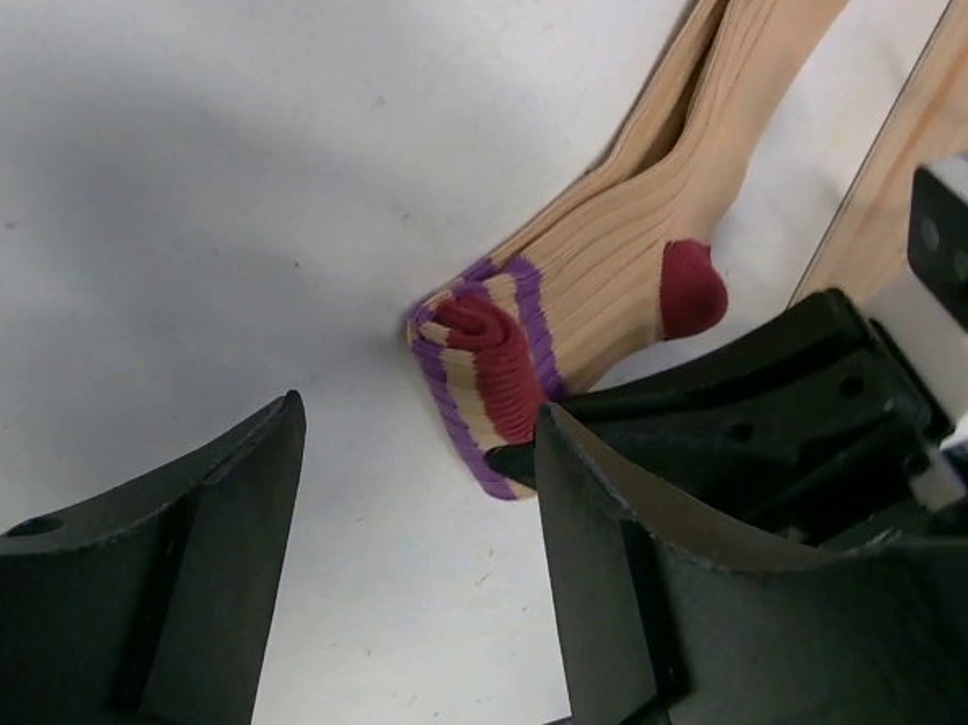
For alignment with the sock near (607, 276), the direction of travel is right.
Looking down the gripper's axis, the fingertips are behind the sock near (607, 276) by 90 millimeters.
